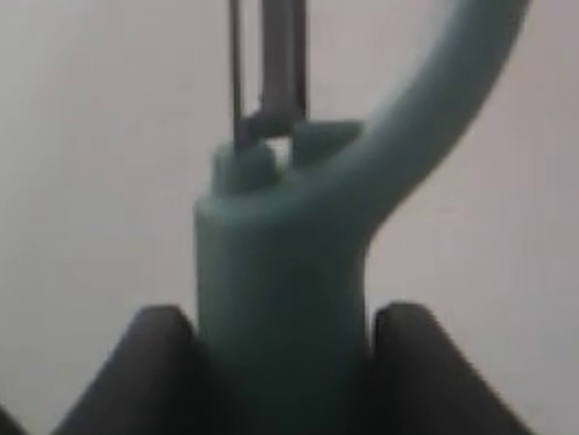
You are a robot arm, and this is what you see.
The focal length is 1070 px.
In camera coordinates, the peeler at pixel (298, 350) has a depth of 98 millimeters.
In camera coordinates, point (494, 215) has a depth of 286 millimeters.
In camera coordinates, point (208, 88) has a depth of 344 millimeters.
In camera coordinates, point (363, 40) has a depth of 308 millimeters.
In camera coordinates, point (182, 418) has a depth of 98 millimeters.
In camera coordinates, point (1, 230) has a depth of 412 millimeters.
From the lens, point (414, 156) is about 99 millimeters away.
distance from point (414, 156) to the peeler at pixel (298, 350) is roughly 21 millimeters
